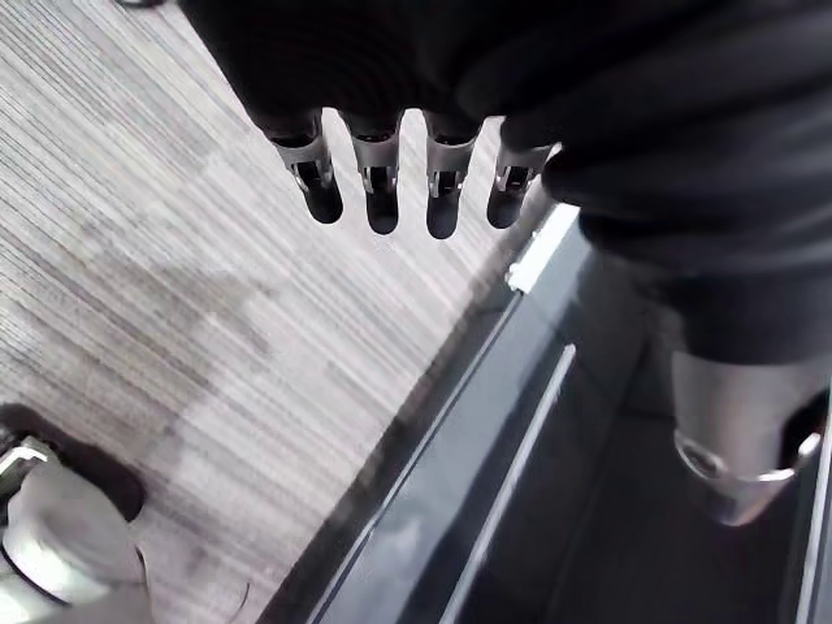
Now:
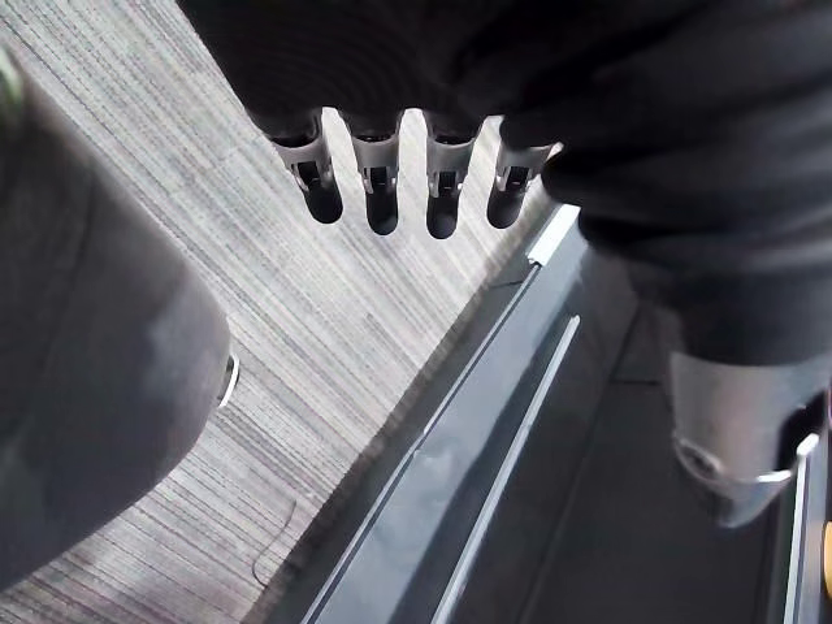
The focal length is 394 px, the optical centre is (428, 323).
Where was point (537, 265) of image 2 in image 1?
[519, 293]
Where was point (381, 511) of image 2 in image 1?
[332, 601]
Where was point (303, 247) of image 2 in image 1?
[246, 300]
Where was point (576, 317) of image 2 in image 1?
[571, 346]
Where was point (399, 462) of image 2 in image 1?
[353, 543]
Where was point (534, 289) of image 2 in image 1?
[516, 320]
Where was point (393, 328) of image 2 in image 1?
[360, 373]
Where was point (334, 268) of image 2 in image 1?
[285, 317]
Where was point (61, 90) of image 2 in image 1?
out of view
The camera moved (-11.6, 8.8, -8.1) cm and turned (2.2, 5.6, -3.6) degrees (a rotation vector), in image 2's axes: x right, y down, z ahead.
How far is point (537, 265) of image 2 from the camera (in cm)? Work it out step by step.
In image 1: (519, 293)
Lens distortion: small
Without the rotation = (519, 293) rotated by (-2.2, -5.6, 3.6) degrees = (480, 313)
Disparity in x = 480 - 537 = -57 px
Pixels from centre = 480 - 428 = 52 px
Depth = (focal length · move right - pixels from centre · move ahead) / disparity = (394 · (-11.6) - 52 · (-8.1)) / (-57) = (-4570.4 - (-421.2)) / (-57) = -4149.2 / (-57) = 72.8 cm
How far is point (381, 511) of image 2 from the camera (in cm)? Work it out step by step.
In image 1: (332, 601)
Lens distortion: small
Without the rotation = (332, 601) rotated by (-2.2, -5.6, 3.6) degrees = (268, 626)
Disparity in y = 626 - 511 = 115 px
Pixels from centre = 626 - 323 = 303 px
Depth = (focal length · move down - pixels from centre · move ahead) / disparity = (394 · 8.8 - 303 · (-8.1)) / 115 = (3467.2 - (-2454.3)) / 115 = 5921.5 / 115 = 51.5 cm
